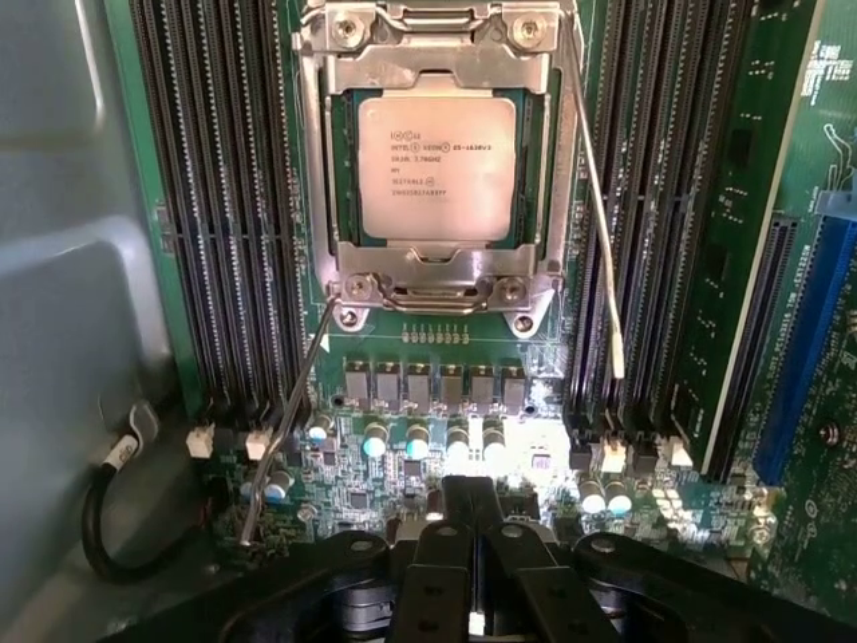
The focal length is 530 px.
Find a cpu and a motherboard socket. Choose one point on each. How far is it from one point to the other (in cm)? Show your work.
Cpu: at (435, 164), depth ≈ 14.5 cm
Motherboard socket: at (351, 263), depth ≈ 15.7 cm
Offset in the image plane ≈ 3.6 cm
Depth offset = 15.7 − 14.5 = 1.2 cm
Distance = √(offset in the image plane² + depth offset²) = √(3.6² + 1.2²) = 3.8 cm
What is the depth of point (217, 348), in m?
0.179
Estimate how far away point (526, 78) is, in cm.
13.5
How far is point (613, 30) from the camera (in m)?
0.134
